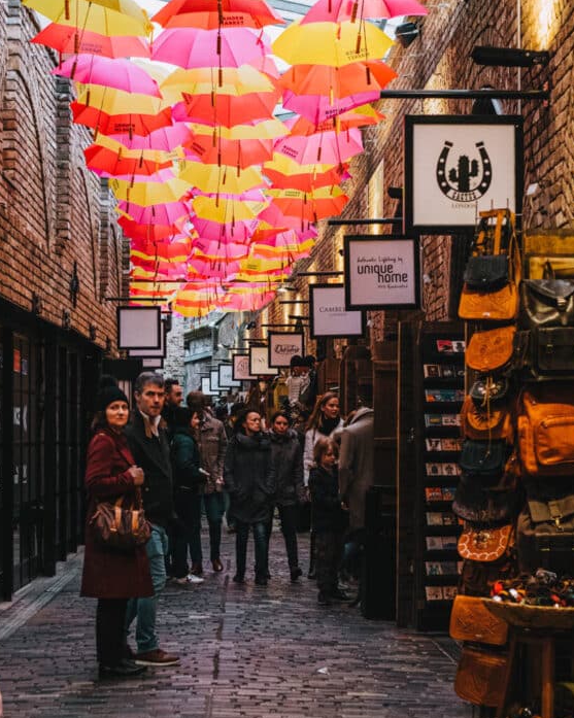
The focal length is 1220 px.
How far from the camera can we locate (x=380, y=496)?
10.2 m

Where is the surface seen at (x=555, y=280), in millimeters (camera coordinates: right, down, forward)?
(1268, -369, 5839)

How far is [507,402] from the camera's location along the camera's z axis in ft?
19.4

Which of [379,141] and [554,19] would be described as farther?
[379,141]

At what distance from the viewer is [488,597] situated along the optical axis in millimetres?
5853

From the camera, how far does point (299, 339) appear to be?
25.7m

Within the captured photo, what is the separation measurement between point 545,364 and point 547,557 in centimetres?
88

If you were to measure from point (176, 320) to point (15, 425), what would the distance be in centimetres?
5505

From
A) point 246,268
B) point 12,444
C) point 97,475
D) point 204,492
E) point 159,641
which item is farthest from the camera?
point 246,268

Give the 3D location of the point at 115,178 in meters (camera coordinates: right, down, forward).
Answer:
(-2.37, -2.49, 16.86)

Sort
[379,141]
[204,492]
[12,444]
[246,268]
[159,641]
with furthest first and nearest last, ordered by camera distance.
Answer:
[246,268] → [379,141] → [204,492] → [12,444] → [159,641]

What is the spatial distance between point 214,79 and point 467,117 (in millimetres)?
3870

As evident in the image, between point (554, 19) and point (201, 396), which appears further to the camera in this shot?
point (201, 396)

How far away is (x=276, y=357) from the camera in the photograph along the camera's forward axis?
83.2 ft

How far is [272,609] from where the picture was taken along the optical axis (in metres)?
10.9

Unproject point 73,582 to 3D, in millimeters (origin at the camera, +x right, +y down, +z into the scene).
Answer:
(-2310, 2423, 13128)

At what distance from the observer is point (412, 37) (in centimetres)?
1443

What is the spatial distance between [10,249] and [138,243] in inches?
333

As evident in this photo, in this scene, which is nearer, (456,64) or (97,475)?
(97,475)

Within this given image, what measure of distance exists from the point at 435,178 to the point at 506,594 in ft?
12.2

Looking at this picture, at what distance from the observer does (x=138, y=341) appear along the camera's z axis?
20.6m

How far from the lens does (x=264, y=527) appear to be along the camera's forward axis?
12.5 meters

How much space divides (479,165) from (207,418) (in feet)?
24.3
